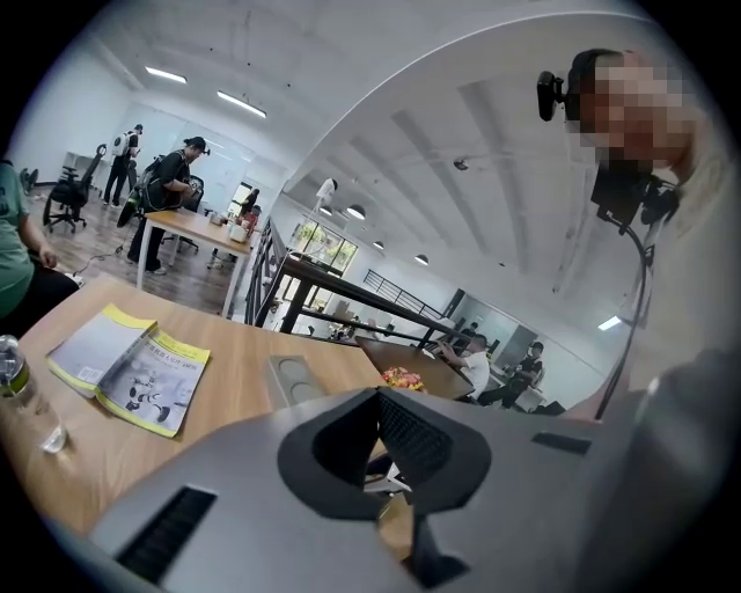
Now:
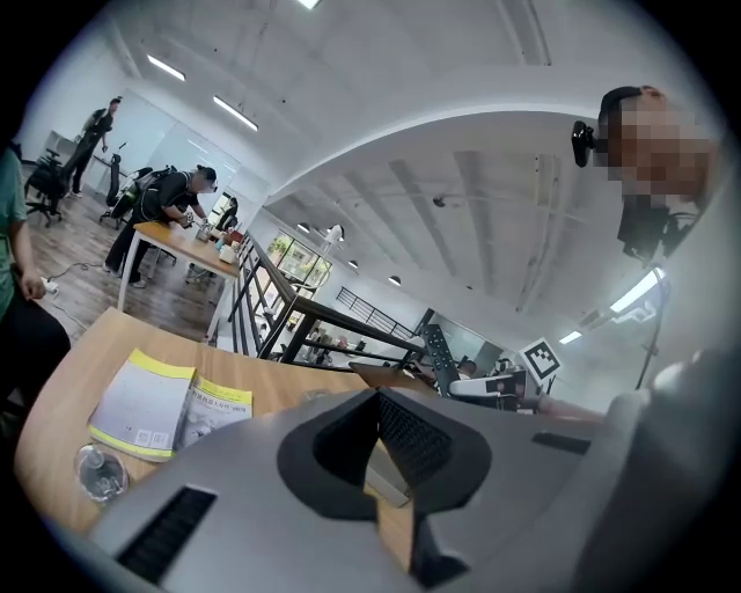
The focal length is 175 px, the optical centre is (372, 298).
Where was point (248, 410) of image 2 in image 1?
[199, 368]
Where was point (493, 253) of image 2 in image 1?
[527, 224]
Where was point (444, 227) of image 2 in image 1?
[471, 198]
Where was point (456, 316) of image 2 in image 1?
[488, 297]
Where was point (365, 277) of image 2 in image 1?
[391, 258]
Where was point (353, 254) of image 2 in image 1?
[378, 234]
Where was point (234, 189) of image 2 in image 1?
[252, 178]
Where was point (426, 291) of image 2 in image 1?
[456, 270]
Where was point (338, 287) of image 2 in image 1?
[365, 270]
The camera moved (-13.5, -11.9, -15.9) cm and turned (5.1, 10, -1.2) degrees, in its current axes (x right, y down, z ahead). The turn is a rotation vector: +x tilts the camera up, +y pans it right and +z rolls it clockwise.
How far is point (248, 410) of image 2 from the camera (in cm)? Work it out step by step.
Same point in image 1: (199, 368)
Lens distortion: too large to triangulate
Estimated depth ~ 37.2 cm
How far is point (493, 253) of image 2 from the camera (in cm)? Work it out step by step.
Same point in image 1: (527, 224)
Lens distortion: too large to triangulate
Estimated depth ~ 333.8 cm
